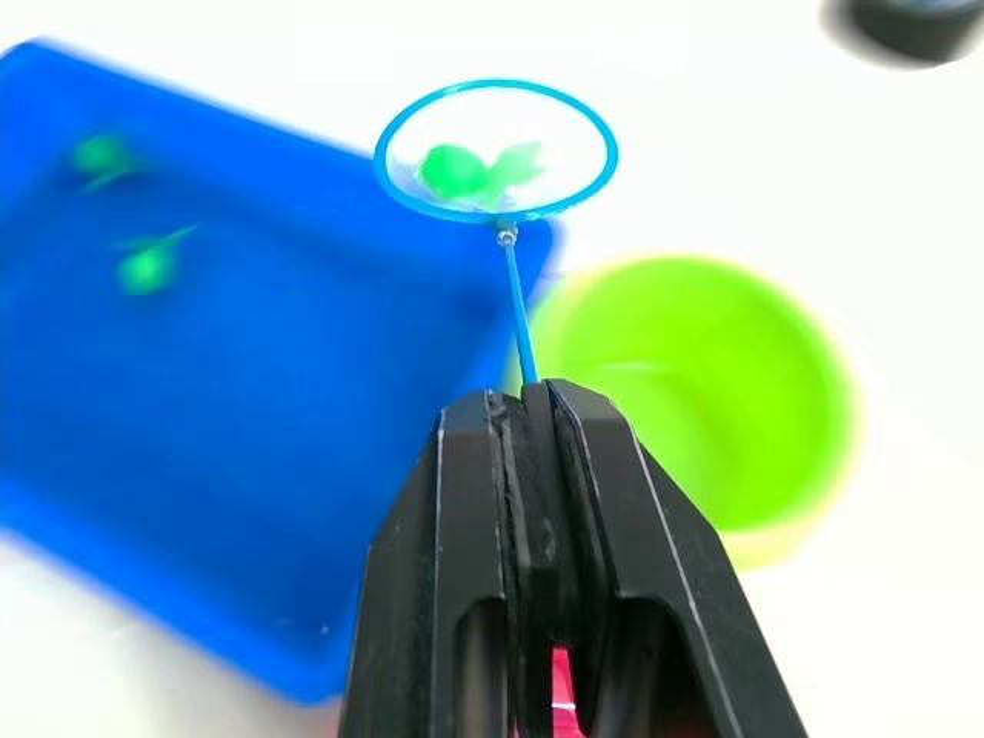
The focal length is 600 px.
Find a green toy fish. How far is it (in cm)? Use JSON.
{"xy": [452, 172], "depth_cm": 19.5}
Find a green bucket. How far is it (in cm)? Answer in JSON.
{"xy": [678, 362], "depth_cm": 25.1}
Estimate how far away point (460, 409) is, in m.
0.077
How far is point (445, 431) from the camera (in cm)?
7.3
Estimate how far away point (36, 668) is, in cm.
21.8
